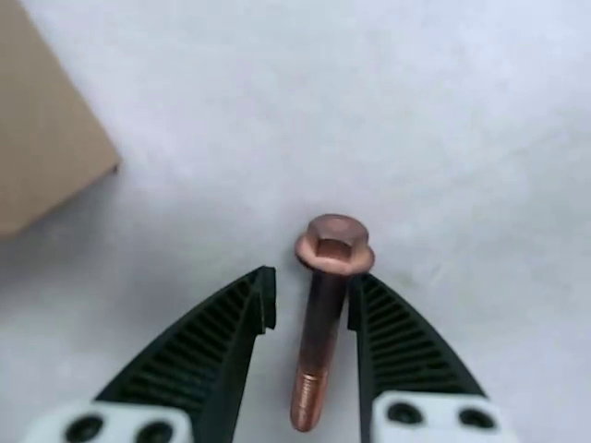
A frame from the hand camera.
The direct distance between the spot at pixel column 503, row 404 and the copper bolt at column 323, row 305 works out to 7.9cm.
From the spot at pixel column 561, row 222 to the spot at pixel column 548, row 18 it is 5.6cm.
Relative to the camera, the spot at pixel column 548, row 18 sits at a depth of 10.4cm.
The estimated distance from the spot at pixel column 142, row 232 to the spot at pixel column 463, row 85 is 9.9cm.
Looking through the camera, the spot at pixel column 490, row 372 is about 14.1cm away.
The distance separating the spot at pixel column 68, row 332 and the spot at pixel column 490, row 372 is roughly 14.1cm.
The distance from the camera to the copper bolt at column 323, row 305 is 12.1cm.
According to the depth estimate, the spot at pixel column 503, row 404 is 14.5cm from the camera.
